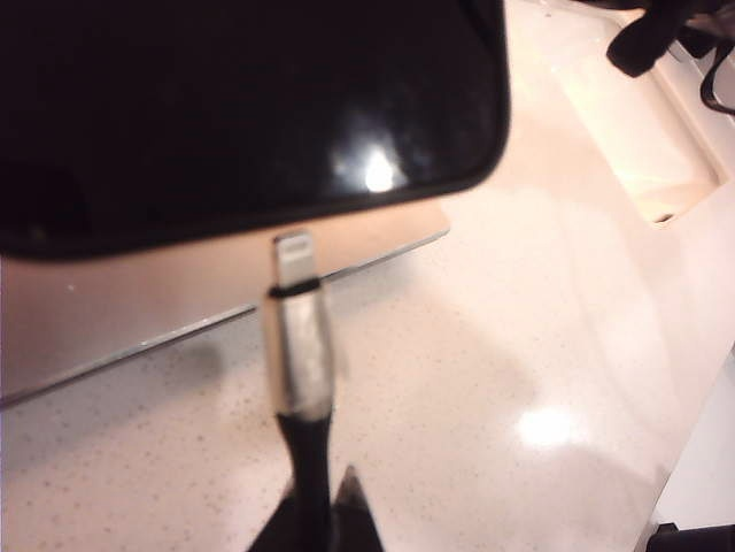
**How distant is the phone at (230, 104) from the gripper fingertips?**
68 millimeters.

